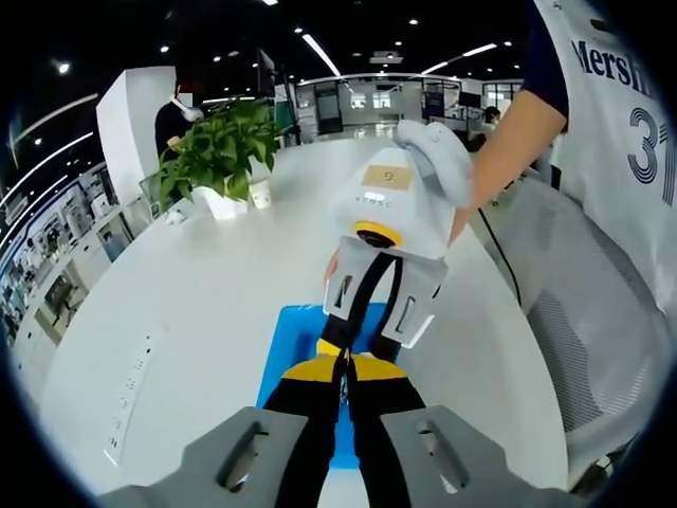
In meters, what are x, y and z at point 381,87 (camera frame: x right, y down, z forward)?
(0.965, -4.185, 4.358)

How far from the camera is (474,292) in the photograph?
11.29 inches

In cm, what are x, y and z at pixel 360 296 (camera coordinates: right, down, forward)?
(1.3, 3.1, 16.6)

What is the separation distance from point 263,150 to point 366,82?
5.641m

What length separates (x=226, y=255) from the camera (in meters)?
0.441

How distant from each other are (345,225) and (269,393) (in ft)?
0.546

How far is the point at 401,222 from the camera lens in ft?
0.342

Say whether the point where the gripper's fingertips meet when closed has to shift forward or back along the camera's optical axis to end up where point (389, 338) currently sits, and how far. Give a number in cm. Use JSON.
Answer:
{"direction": "forward", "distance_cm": 3.2}

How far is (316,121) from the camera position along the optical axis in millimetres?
5091

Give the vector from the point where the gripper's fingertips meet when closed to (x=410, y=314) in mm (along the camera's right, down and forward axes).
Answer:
(44, -17, 32)

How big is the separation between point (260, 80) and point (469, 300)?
1640mm

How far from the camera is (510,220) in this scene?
324 mm

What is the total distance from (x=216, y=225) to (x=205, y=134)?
0.264 metres

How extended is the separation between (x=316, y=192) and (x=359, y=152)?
0.562 metres

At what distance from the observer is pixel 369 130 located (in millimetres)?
4939

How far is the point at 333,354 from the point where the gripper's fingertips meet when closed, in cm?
5.0

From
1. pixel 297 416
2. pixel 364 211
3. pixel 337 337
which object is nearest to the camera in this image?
pixel 297 416

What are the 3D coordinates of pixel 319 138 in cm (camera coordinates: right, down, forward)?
(-58.3, -304.9, 522.6)

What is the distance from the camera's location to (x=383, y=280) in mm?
335

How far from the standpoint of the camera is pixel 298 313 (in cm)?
24.5

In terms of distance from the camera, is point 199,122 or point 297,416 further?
point 199,122

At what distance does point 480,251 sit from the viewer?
0.357 metres

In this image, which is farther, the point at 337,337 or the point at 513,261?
the point at 513,261

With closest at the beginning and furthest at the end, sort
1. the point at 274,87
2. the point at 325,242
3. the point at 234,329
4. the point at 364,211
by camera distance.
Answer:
the point at 364,211
the point at 234,329
the point at 325,242
the point at 274,87

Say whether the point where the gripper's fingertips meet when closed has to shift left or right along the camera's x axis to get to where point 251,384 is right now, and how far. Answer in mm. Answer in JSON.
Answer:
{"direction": "left", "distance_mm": 111}

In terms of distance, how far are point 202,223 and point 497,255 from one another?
784 mm

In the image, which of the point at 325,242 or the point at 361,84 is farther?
the point at 361,84
